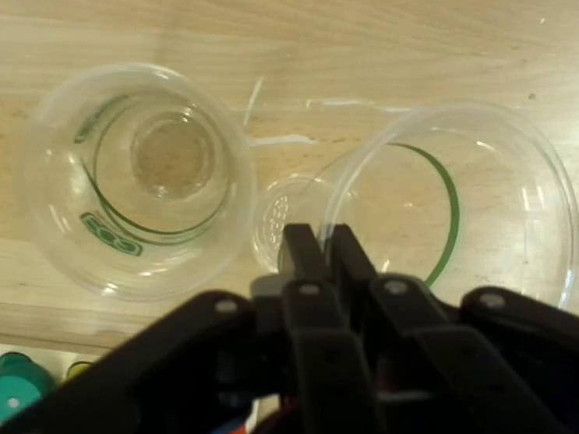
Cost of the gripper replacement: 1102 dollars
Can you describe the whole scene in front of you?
Two clear plastic cups with green markings are on or just above a light wooden surface, one on the left and one on the right. My black gripper reaches in from the bottom, with its fingertips at the near edge of the right cup. Some colourful items, including a teal one, are partly visible in the lower left corner.
Out of the point at (x=432, y=199) and the spot at pixel (x=147, y=359), which is closer in?
the spot at pixel (x=147, y=359)
Taking depth into account, what's the distance between the spot at pixel (x=119, y=159) and the wooden tabletop at (x=400, y=20)?
17.4 centimetres
Of the spot at pixel (x=270, y=301) and the point at (x=139, y=184), which one is farther from the camera?
the point at (x=139, y=184)
I want to know how far the wooden tabletop at (x=400, y=20) is from the camera.
32.0 centimetres
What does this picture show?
It shows my black gripper at the rim of one of two clear plastic cups over a light wooden table.
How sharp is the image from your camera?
Slightly soft and grainy.
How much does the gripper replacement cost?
The gripper replacement costs 1102 dollars.
